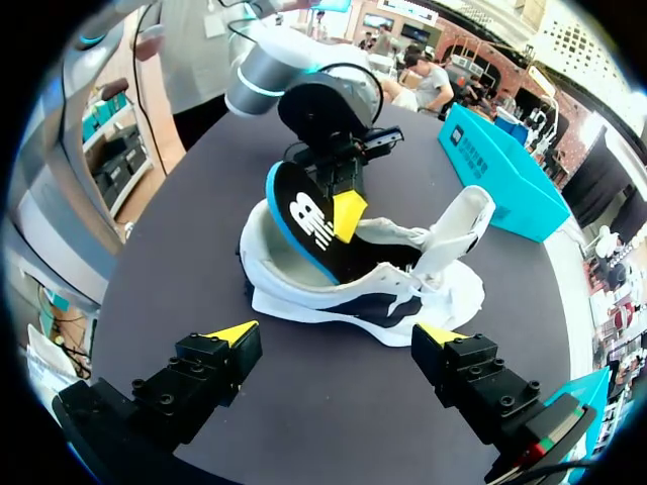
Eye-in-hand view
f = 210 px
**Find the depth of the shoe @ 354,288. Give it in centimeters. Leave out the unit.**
15.4

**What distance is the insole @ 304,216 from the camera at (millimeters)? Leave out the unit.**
140

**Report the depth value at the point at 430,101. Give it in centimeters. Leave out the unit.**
136.0

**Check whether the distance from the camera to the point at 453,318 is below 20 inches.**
yep

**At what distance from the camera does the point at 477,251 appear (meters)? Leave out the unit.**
0.330

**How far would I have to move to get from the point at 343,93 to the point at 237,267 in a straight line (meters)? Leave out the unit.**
0.228

